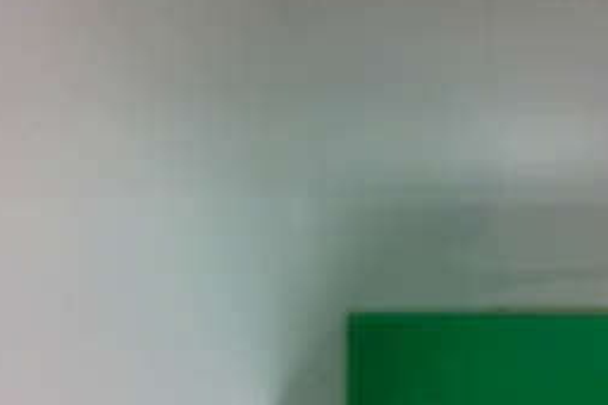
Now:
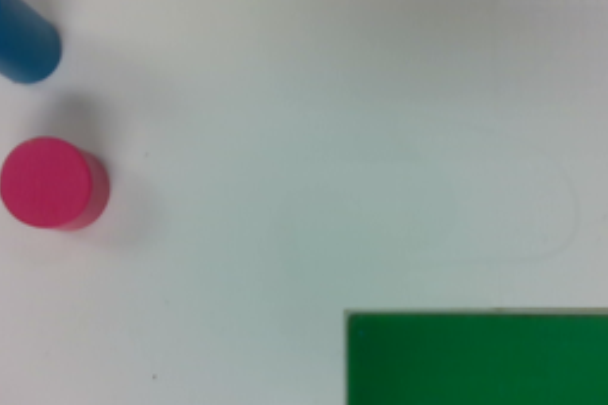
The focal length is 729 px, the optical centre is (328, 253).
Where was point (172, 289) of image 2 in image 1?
[4, 246]
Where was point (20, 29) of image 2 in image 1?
out of view
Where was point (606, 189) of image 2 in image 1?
out of view
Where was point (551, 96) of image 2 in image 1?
out of view
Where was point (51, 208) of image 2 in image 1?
out of view
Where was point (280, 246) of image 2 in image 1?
[223, 164]
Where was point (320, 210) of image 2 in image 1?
[304, 94]
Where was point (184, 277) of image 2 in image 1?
[29, 223]
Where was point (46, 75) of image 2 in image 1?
out of view
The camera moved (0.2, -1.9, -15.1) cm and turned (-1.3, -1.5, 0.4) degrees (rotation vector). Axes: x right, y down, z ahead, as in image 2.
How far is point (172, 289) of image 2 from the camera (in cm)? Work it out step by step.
In image 1: (4, 246)
Lens distortion: small
With the camera's turn undone = (4, 246) rotated by (1.3, 1.5, -0.4) degrees = (26, 232)
Parallax in x = 26 - 172 = -146 px
Pixels from centre = 26 - 328 = -302 px
Depth = (focal length * move right - pixels from centre * move ahead) / parallax = (729 * 0.2 - (-302) * (-15.1)) / (-146) = (145.8 - 4560.2) / (-146) = -4414.4 / (-146) = 30.2 cm
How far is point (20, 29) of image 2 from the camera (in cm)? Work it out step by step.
In image 1: out of view, so can't triangulate
Depth: about 26.6 cm
